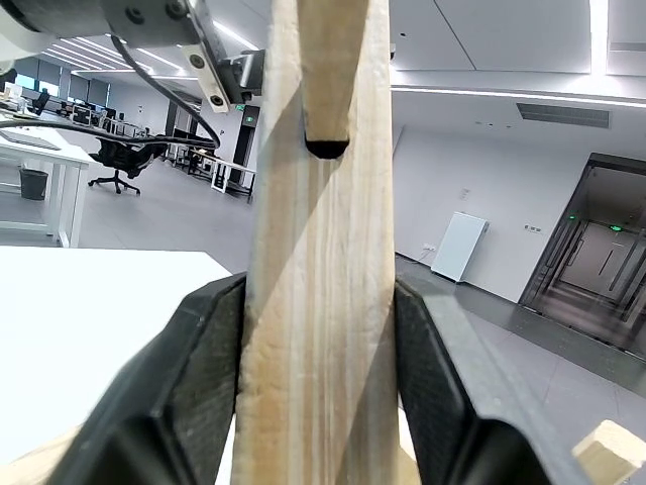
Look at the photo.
How much distance separates the camera from pixel [239, 432] (millimetres)? Number only.
77

Relative to the camera, is pixel [297, 132] nearer than pixel [184, 336]?
no

the wooden leg at [317, 303] or pixel [163, 34] nearer to camera
wooden leg at [317, 303]

Please tell me the depth of pixel [346, 421] as seen from the camera. Measure in millimetres. Number only.
78

What's the camera's distance to pixel [320, 459] (millimetres)? Number only.
77

Looking at this photo, what's the depth of pixel [381, 119] (millimetres)? Number only.
93

How far apart, point to point, are pixel [320, 459] and the wooden leg at [317, 303] (millimetres)? Number only.
38

